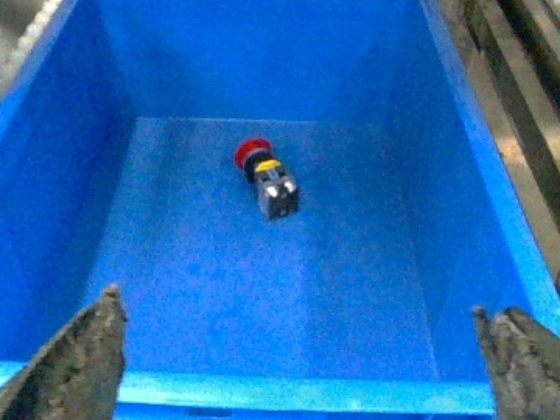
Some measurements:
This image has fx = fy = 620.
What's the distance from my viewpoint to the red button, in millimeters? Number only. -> 585
